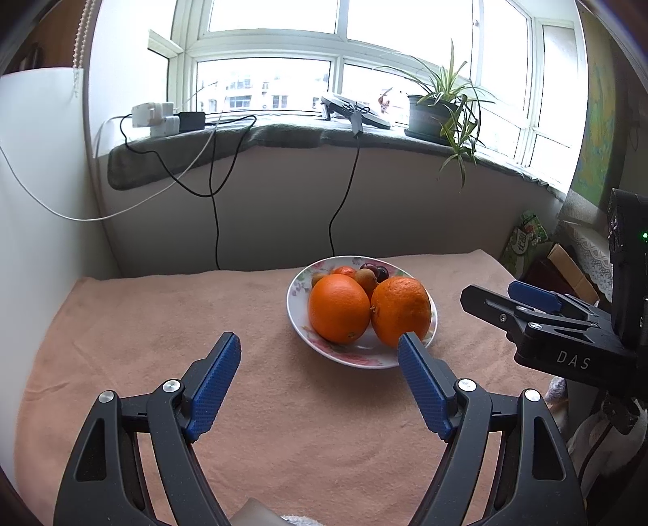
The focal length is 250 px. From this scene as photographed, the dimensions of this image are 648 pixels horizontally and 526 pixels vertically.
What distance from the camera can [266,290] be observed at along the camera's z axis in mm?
326

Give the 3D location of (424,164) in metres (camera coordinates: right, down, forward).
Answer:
(0.230, -0.229, 0.475)

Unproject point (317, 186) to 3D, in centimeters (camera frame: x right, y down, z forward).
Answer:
(-0.4, -15.5, 45.1)

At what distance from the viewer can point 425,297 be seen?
0.216 m

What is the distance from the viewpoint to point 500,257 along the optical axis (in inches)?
29.51

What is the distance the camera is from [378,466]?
0.156 metres

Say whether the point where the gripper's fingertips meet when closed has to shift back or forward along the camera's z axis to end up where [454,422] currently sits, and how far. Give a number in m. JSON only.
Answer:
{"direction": "back", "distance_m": 0.072}

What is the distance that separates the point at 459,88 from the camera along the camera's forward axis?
1.384 feet

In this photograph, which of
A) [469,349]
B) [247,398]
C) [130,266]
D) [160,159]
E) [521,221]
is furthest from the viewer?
[521,221]

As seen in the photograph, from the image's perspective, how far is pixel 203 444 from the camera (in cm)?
15.9

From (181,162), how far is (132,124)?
0.208 meters

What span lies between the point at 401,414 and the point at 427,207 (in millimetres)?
485

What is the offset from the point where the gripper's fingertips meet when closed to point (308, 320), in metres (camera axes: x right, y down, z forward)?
(-0.012, 0.021, 0.138)

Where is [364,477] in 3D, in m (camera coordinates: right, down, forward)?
(0.037, 0.170, 0.148)

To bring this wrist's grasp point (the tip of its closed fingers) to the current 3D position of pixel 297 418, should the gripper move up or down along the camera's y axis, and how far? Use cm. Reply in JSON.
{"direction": "down", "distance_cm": 9.9}

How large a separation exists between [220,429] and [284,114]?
46.80 inches

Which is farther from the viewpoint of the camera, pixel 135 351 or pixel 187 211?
pixel 187 211

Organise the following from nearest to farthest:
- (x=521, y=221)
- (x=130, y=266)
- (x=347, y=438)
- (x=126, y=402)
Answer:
1. (x=126, y=402)
2. (x=347, y=438)
3. (x=130, y=266)
4. (x=521, y=221)

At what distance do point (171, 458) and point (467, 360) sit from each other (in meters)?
0.306

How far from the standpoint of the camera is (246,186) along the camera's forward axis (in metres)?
0.416

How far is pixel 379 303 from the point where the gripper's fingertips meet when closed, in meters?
0.116

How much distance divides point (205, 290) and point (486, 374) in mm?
377

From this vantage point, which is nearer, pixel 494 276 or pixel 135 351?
pixel 135 351

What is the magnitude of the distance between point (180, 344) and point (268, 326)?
106 millimetres

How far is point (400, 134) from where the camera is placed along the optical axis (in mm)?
525

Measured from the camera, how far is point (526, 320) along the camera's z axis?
96mm

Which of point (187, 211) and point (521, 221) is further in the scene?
point (521, 221)
